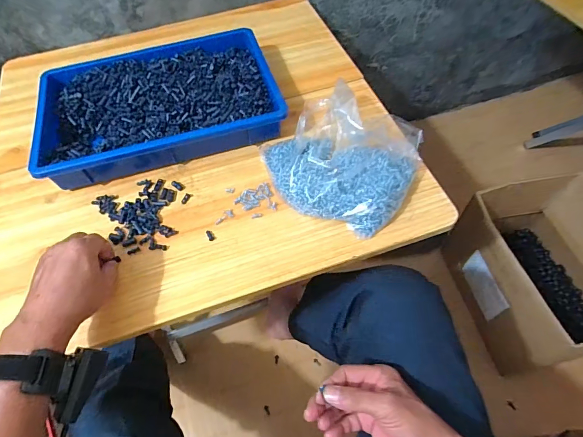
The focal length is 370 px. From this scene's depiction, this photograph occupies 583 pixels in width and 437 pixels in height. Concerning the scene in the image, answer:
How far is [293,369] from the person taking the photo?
2.970 feet

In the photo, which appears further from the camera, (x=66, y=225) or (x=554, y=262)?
(x=554, y=262)

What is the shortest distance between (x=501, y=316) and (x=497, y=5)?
2.832ft

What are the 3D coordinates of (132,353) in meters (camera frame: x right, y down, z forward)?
(-0.309, 0.263, 0.714)

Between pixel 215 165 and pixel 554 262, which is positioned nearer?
pixel 215 165

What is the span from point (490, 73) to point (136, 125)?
121.6 centimetres

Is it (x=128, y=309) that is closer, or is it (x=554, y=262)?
(x=128, y=309)

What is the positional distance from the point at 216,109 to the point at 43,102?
0.910 feet

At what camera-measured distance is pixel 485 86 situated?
131.9 centimetres

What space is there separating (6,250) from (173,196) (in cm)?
23.4

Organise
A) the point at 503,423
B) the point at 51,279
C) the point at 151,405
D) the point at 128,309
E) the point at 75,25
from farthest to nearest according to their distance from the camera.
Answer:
the point at 503,423 → the point at 75,25 → the point at 151,405 → the point at 128,309 → the point at 51,279

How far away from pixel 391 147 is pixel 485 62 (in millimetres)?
931

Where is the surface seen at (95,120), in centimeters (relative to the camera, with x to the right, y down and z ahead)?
(-32.2, -16.1, 60.1)

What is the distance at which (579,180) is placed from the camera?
0.849 m

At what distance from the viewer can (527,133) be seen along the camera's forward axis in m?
1.238

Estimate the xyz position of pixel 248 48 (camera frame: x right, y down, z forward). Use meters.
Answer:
(-0.077, -0.302, 0.649)

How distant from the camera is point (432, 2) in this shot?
3.146 feet

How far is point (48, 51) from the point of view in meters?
0.751

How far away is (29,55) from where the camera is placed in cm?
75.2

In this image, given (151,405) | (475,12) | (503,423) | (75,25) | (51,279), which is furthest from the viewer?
(475,12)

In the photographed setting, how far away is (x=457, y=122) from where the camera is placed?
4.382 feet

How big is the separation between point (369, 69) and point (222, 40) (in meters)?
0.551

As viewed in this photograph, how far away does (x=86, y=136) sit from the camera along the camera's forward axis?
0.593 m
